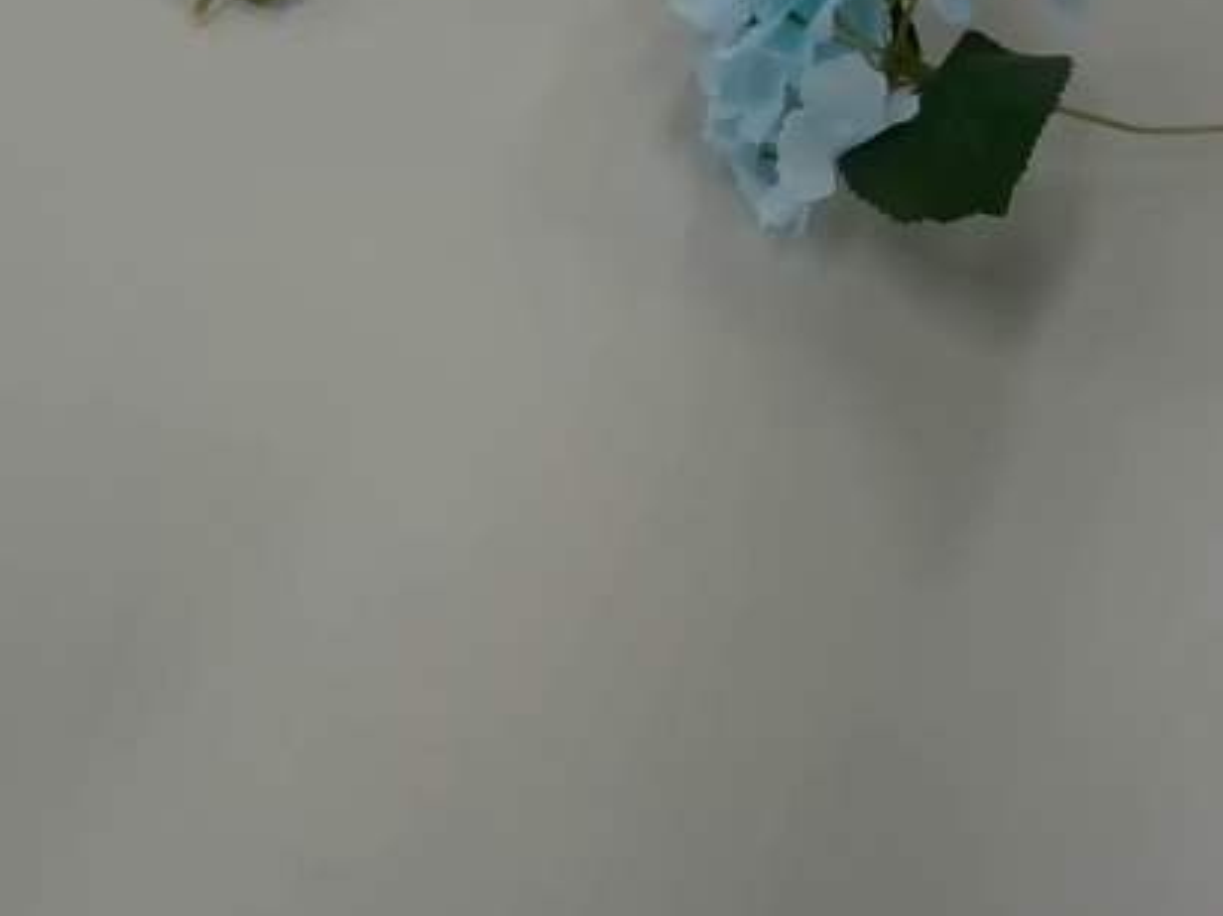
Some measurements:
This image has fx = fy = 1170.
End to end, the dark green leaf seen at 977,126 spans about 8 cm.
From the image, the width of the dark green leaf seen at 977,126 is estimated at 5 cm.
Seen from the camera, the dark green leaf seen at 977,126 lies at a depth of 40 cm.
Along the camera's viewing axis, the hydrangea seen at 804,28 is 43 cm out.
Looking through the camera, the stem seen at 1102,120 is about 52 cm away.
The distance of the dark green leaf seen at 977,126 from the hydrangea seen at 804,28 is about 8 cm.
